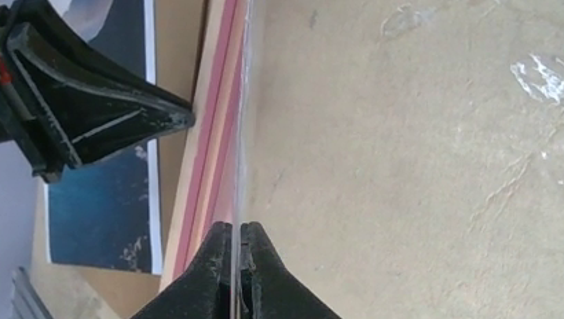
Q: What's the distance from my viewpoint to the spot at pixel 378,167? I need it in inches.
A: About 11.7 in.
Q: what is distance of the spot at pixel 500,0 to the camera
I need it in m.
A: About 0.247 m.
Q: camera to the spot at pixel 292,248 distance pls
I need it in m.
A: About 0.346 m.
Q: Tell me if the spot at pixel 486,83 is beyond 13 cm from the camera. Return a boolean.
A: True
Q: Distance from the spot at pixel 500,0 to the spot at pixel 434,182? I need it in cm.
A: About 8.0 cm.
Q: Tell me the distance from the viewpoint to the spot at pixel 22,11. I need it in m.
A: About 0.343 m.
